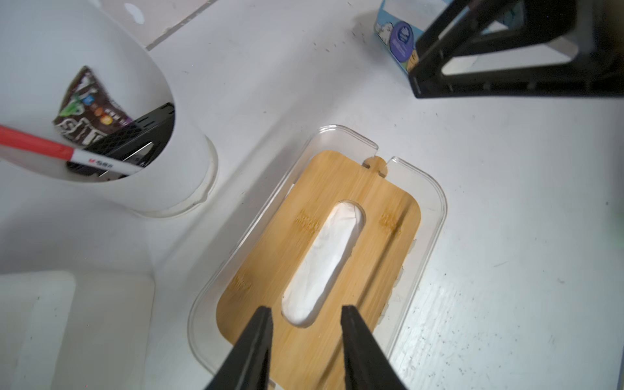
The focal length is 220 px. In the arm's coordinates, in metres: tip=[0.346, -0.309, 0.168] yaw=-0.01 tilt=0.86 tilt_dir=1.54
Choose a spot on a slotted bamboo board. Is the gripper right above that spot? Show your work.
Slotted bamboo board: at (306, 352)
Spot straight below the gripper: (305, 303)
Gap right in the picture: about 0.000 m
Gap up in the picture: about -0.029 m
Picture right, in the arm's axes = (cos(yaw), sin(yaw)) = (cos(-0.01), sin(-0.01)) = (1.000, -0.010)
Picture up, in the arm's axes = (-sin(yaw), cos(yaw)) = (0.010, 1.000)
Move = gap right * picture right + gap up * picture up = 0.000 * (1.000, -0.010) + (-0.029) * (0.010, 1.000) = (0.000, -0.029) m
Target = tip + move = (0.346, -0.309) + (0.000, -0.029) = (0.346, -0.338) m
Distance to move = sqrt(0.000^2 + (-0.029)^2) = 0.029 m
Lined up (within 0.02 m)? 0.029 >= 0.02, so no
